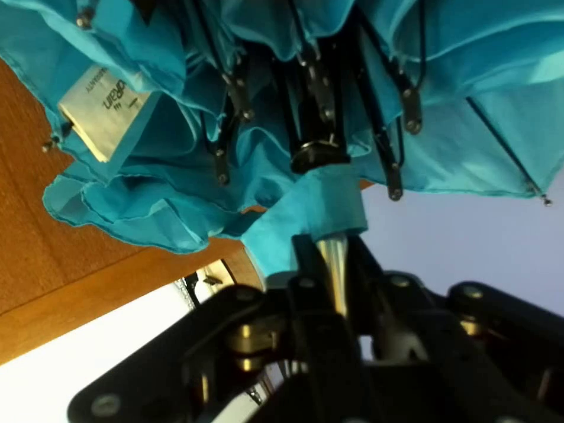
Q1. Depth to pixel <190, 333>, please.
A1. 0.101 m.

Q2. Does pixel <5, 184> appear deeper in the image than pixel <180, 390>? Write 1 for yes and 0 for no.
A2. 1

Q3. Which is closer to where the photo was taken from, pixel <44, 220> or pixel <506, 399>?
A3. Pixel <506, 399>.

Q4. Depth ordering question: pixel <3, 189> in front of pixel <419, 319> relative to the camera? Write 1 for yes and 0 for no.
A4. 0

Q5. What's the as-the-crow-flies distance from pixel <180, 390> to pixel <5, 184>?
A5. 0.259 m.

